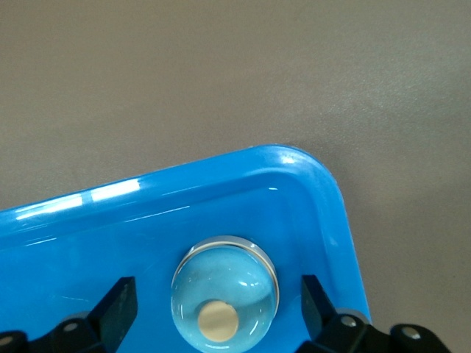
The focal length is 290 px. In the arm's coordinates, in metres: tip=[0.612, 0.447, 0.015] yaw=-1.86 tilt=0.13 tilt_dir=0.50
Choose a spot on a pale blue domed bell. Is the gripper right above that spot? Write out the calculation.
Pale blue domed bell: pixel (224, 288)
Spot straight below the gripper: (218, 281)
Offset right in the picture ~ 0.007 m
Offset up in the picture ~ 0.004 m
Picture right, in the arm's axes = (cos(yaw), sin(yaw)) = (cos(-1.86), sin(-1.86)) = (-0.285, -0.958)
Picture up, in the arm's axes = (-sin(yaw), cos(yaw)) = (0.958, -0.285)
Move = offset right * picture right + offset up * picture up = 0.007 * (-0.285, -0.958) + 0.004 * (0.958, -0.285) = (0.002, -0.008) m
Target = tip + move = (0.612, 0.447) + (0.002, -0.008) = (0.614, 0.439) m
Length of the move = sqrt(0.002**2 + (-0.008)**2) = 0.008 m
Lined up (within 0.02 m)? 0.008 < 0.02, so yes
